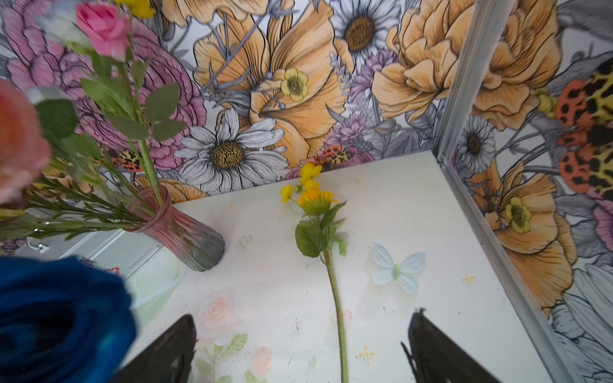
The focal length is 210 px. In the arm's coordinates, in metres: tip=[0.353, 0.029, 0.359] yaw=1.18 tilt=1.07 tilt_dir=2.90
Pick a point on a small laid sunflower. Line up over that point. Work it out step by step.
Small laid sunflower: pixel (316, 200)
Going straight down, the gripper lands at: (352, 348)
Error right in the picture ≈ -0.044 m
Error up in the picture ≈ 0.257 m
Picture right, in the arm's axes = (cos(yaw), sin(yaw)) = (cos(1.18), sin(1.18)) = (0.381, 0.925)
Picture up, in the arm's axes = (-sin(yaw), cos(yaw)) = (-0.925, 0.381)
Move = error right · picture right + error up · picture up = -0.044 · (0.381, 0.925) + 0.257 · (-0.925, 0.381) = (-0.254, 0.057) m
Target = tip + move = (0.353, 0.029) + (-0.254, 0.057) = (0.099, 0.086) m
Distance to move = √((-0.254)² + 0.057²) = 0.260 m
Lined up before moving (within 0.02 m)? 0.260 ≥ 0.02, so no
